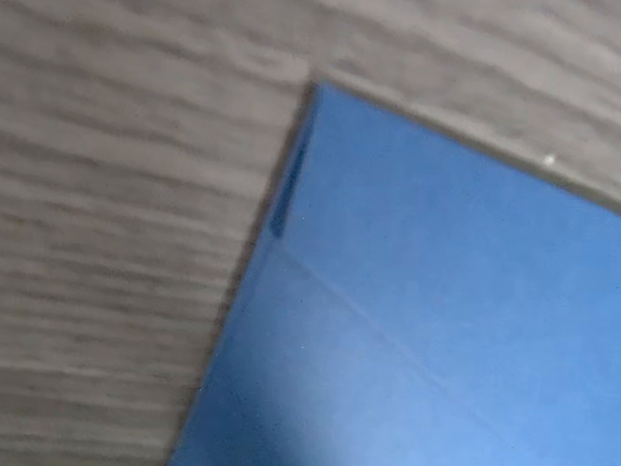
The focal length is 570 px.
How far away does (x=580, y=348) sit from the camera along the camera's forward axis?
3.83 inches

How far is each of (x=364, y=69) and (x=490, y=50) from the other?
0.015 meters

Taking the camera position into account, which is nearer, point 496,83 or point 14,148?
point 14,148

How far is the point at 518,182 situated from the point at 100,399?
0.059m

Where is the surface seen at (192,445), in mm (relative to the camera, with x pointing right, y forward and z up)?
(-16, 74, -27)

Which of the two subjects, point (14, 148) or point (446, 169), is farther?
point (446, 169)

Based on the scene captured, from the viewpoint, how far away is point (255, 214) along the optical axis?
0.067 meters

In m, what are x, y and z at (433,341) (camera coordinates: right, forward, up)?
(0.017, 0.084, -0.015)

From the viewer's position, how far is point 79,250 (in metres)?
0.059

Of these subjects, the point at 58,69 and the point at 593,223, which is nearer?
the point at 58,69

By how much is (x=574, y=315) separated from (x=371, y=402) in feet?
0.110

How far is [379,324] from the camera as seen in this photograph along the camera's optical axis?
79mm

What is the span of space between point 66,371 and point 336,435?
41 millimetres

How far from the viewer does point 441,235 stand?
0.257 feet

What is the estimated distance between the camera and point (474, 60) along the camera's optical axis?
7.2 centimetres

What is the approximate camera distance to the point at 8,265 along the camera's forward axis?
56mm

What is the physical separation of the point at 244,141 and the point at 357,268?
0.022m

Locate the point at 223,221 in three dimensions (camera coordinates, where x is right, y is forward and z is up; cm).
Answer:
(-1.0, 6.5, 0.1)

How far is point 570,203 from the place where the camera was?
85 mm

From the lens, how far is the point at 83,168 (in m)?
0.057
